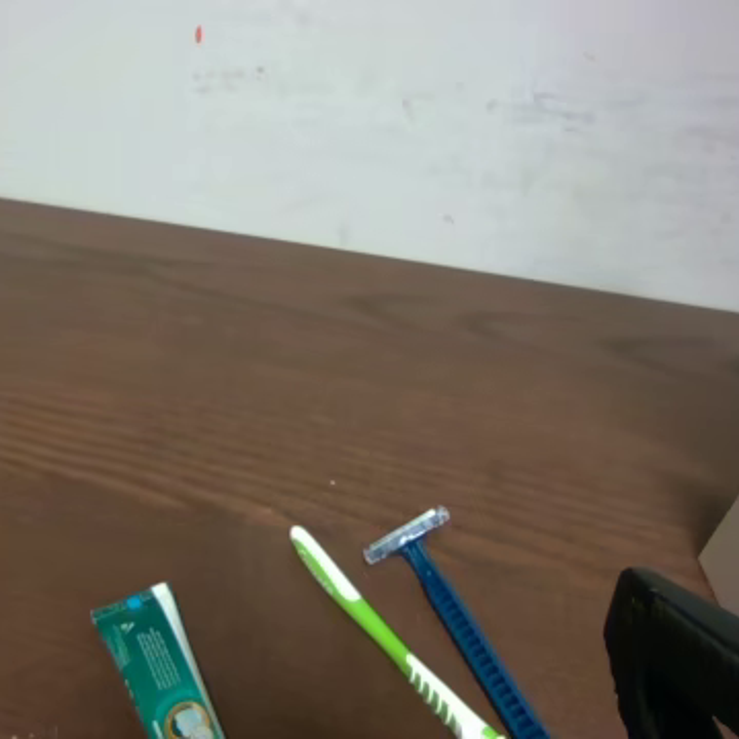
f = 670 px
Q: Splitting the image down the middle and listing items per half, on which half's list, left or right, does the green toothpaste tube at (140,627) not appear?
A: right
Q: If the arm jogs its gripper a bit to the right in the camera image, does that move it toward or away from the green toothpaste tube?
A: away from
